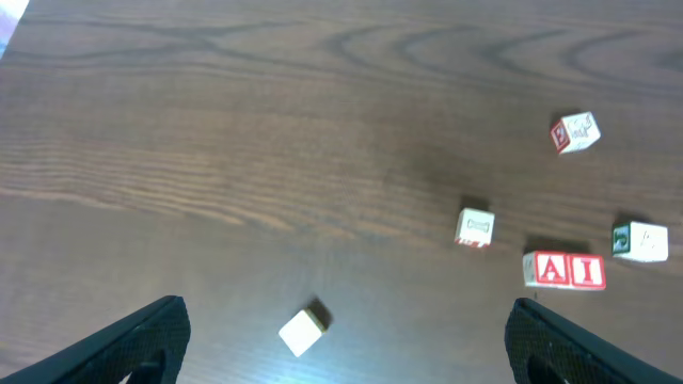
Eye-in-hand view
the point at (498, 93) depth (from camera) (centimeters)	40.7
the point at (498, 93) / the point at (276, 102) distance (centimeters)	27.0
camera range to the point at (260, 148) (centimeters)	42.6
